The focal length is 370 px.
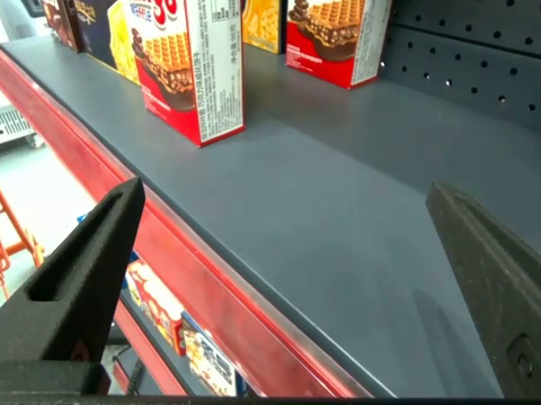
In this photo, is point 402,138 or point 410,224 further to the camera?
point 402,138

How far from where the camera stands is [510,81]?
0.339 metres

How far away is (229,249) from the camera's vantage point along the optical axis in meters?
0.213

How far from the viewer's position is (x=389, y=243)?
0.224 m

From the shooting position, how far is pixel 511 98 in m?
0.342

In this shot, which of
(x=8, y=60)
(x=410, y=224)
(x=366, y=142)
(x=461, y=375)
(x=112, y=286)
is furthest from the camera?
(x=8, y=60)

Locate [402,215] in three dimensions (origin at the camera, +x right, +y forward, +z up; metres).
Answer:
(0.087, 0.243, -0.008)

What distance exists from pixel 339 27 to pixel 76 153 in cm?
27.9

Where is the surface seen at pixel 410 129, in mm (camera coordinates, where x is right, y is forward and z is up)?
(125, 330, 65)

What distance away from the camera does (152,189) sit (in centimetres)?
26.1

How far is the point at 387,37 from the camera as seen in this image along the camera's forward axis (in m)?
0.398

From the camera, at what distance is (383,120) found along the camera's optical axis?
34.1cm

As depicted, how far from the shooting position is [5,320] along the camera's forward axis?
0.227ft

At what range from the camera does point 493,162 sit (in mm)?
293

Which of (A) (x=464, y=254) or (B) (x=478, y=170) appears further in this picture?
(B) (x=478, y=170)

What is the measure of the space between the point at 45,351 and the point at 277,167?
226 mm

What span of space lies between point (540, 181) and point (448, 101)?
0.445 ft

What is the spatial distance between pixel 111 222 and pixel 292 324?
10.9 centimetres

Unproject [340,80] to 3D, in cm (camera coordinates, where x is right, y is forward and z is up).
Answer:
(7.6, 39.9, 13.2)

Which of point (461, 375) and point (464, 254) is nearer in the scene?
point (464, 254)

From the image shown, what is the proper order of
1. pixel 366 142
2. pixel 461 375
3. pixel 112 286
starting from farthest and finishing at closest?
pixel 366 142, pixel 461 375, pixel 112 286

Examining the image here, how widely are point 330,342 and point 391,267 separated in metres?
0.063

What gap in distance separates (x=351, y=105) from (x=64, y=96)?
285 mm
